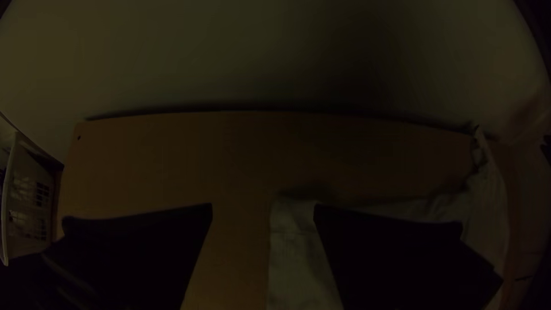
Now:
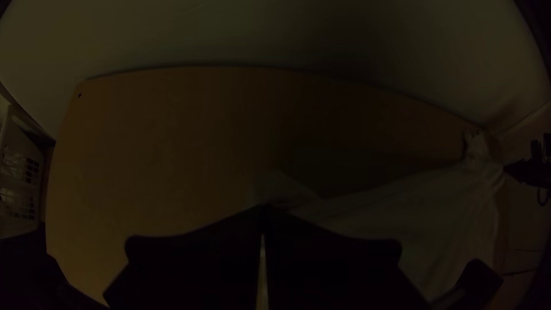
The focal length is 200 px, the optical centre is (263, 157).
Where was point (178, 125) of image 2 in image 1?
[171, 178]
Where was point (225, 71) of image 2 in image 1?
[215, 116]
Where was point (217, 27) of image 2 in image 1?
[203, 70]
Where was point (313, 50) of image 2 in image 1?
[310, 84]
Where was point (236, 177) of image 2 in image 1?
[228, 233]
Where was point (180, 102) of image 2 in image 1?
[172, 153]
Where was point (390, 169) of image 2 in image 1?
[391, 211]
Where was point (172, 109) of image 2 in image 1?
[164, 161]
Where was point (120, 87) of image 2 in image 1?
[115, 133]
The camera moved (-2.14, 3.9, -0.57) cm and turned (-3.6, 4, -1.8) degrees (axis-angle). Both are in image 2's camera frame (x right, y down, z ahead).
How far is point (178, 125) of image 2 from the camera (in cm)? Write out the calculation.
Match in image 1: (171, 178)
Lens distortion: too large to triangulate
Depth by eye ≈ 18.4 cm
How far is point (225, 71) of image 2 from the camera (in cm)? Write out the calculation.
Match in image 1: (215, 116)
Lens distortion: too large to triangulate
Depth by eye ≈ 21.0 cm
